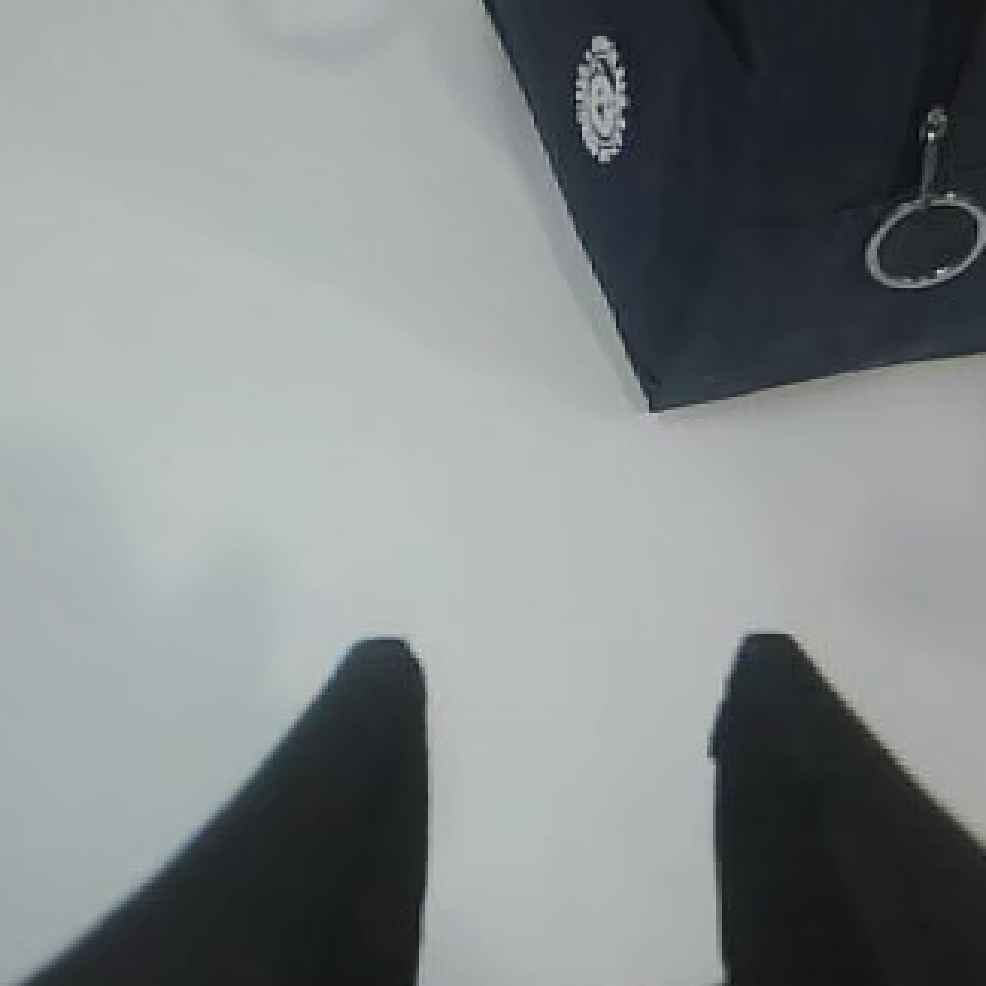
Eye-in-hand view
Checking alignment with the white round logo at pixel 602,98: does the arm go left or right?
right
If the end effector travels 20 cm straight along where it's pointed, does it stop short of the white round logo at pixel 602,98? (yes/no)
yes
